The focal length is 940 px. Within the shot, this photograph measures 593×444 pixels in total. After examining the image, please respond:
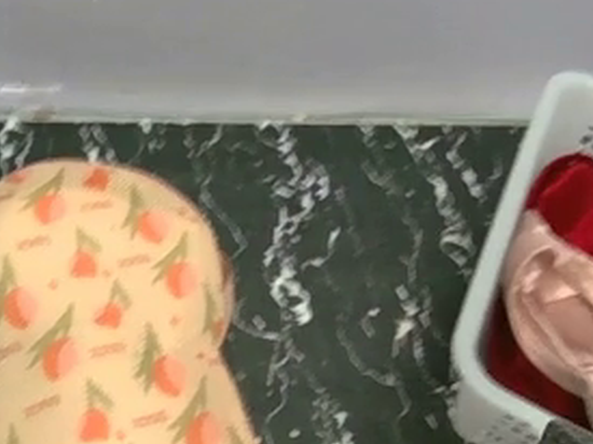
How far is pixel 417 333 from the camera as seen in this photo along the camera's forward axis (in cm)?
69.5

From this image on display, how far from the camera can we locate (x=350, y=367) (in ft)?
2.165

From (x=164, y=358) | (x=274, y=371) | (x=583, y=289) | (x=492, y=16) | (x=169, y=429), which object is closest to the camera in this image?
(x=169, y=429)

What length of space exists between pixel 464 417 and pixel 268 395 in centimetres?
13.2

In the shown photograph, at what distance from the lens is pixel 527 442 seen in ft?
1.948

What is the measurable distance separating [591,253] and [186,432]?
1.275 feet

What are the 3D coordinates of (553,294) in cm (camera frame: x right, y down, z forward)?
(18.8, 5.4, 68.8)

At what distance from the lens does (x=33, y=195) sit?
2.061 ft

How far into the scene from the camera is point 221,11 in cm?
73.6

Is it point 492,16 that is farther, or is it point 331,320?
point 492,16

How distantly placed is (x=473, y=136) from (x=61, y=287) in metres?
0.424

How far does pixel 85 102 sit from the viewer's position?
2.471 ft

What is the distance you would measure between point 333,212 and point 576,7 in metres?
0.282

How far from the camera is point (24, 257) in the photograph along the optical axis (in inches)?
23.33

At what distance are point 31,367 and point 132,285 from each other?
88mm

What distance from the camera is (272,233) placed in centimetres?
72.2

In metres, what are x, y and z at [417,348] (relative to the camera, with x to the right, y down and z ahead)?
(0.089, 0.094, 0.687)

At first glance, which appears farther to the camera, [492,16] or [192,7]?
[492,16]

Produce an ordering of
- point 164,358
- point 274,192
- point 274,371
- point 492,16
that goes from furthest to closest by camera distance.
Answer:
point 492,16, point 274,192, point 274,371, point 164,358

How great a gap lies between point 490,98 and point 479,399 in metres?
0.399

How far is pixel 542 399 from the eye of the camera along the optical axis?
0.633 meters

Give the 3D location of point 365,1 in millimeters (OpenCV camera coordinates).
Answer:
(54, -173, 763)

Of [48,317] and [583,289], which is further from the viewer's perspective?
[583,289]
